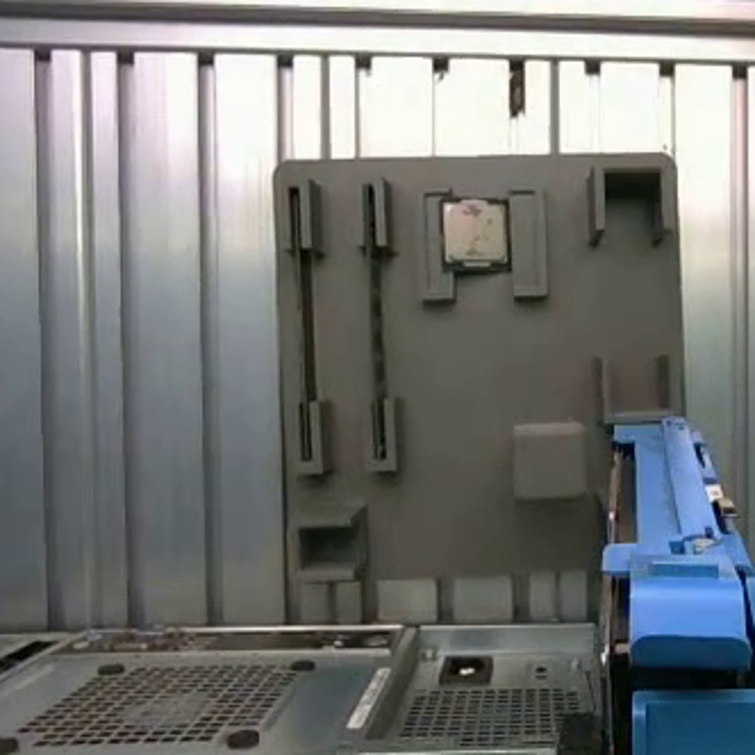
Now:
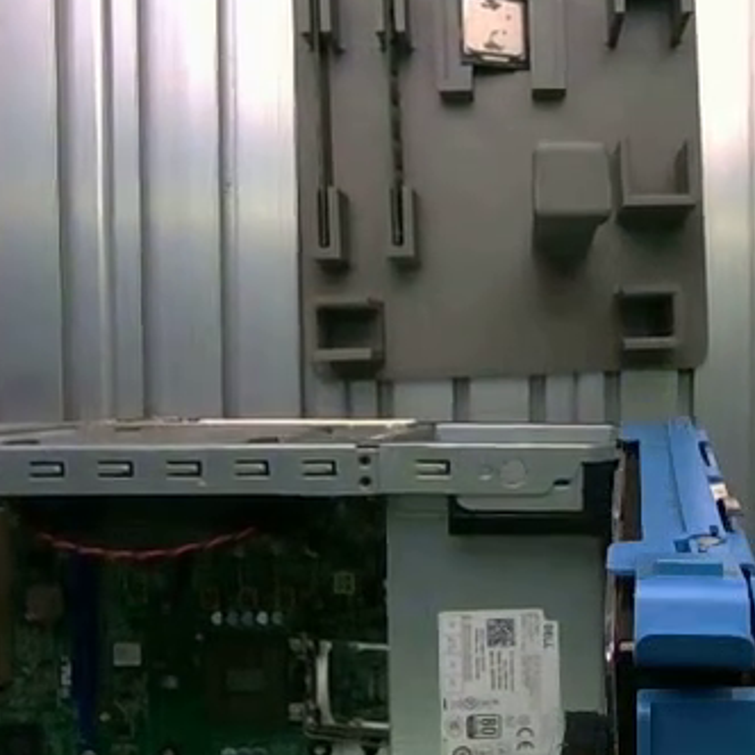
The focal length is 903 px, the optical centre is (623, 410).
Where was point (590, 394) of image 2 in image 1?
[572, 588]
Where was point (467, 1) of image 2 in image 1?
[449, 208]
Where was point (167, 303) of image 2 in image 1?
[149, 504]
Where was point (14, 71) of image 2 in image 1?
out of view
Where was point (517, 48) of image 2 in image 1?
[498, 253]
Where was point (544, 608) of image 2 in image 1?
out of view
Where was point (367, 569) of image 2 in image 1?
out of view
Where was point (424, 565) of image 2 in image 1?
out of view
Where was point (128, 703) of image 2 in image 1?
out of view
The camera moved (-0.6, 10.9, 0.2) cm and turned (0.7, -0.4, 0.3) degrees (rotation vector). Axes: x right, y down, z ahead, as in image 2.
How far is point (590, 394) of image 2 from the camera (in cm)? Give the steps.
Same point in image 1: (572, 588)
Lens distortion: small
Without the rotation = (572, 588) rotated by (-0.7, 0.4, -0.3) degrees = (579, 600)
Shift in y = 600 - 394 = 206 px
Pixels from centre = 600 - 410 = 190 px
Depth = (focal length · move down - pixels from centre · move ahead) / shift = (903 · 10.9 - 190 · 0.2) / 206 = (9842.7 - 38) / 206 = 9804.7 / 206 = 47.6 cm
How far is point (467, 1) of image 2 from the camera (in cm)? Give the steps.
Same point in image 1: (449, 208)
Lens distortion: small
Without the rotation = (449, 208) rotated by (-0.7, 0.4, -0.3) degrees = (455, 221)
Shift in y = 221 - 1 = 220 px
Pixels from centre = 221 - 410 = -189 px
Depth = (focal length · move down - pixels from centre · move ahead) / shift = (903 · 10.9 - (-189) · 0.2) / 220 = (9842.7 - (-37.8)) / 220 = 9880.5 / 220 = 44.9 cm
